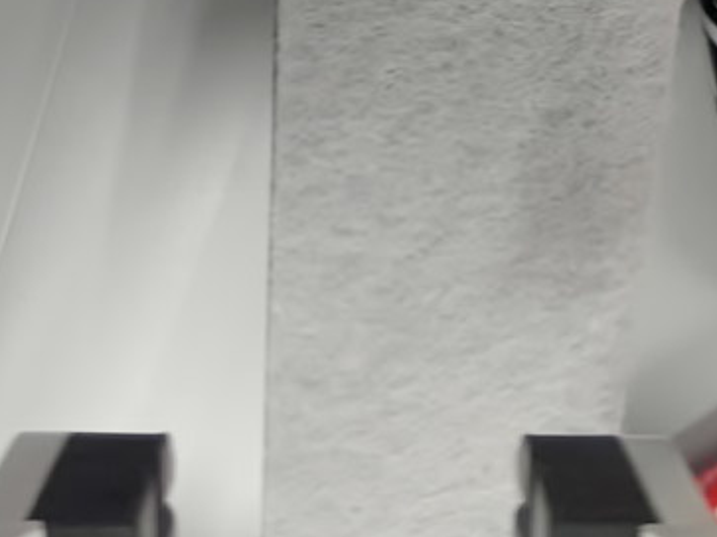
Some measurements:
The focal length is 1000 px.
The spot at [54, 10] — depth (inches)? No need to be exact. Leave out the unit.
6
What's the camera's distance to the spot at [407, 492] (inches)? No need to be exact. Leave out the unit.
6
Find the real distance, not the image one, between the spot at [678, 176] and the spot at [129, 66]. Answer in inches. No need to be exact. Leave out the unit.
4
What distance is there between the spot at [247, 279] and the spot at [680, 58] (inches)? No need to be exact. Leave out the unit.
3
